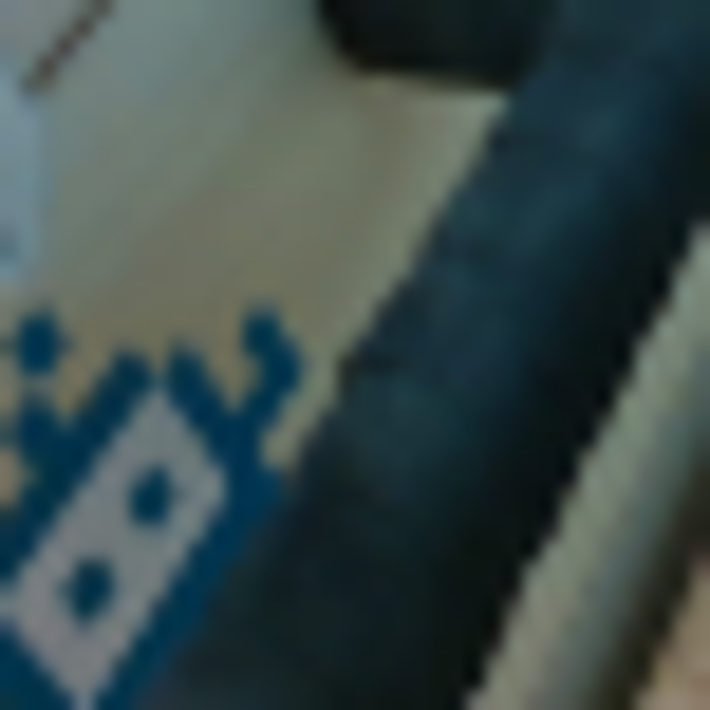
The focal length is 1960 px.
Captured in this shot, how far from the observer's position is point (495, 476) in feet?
0.724

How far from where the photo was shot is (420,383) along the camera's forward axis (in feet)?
0.736

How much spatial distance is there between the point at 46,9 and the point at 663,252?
8.9 centimetres

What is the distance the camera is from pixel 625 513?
0.410m

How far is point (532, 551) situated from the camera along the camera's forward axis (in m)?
0.227

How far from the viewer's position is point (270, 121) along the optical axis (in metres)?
0.306

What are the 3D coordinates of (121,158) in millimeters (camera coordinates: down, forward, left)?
(-28, 280, 33)

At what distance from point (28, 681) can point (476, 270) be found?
89 millimetres

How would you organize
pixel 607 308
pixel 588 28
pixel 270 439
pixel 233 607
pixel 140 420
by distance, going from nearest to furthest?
pixel 233 607 → pixel 607 308 → pixel 588 28 → pixel 140 420 → pixel 270 439

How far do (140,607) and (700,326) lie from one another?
183mm

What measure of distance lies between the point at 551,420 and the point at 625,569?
0.191m

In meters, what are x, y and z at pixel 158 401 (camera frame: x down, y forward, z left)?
(0.007, 0.290, 0.028)

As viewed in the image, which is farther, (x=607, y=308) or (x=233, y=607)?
(x=607, y=308)

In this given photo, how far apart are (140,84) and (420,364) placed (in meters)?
0.079

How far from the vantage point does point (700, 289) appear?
16.96 inches

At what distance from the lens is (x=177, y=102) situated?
0.289 m

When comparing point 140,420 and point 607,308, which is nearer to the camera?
point 607,308

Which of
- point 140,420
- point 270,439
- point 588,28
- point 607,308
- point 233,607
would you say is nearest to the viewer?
point 233,607

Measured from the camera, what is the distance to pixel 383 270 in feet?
1.080

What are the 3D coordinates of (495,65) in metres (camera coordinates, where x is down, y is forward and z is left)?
(-0.044, 0.292, -0.021)

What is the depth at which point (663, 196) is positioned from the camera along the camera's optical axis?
24.6 cm

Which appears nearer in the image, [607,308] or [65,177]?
[607,308]
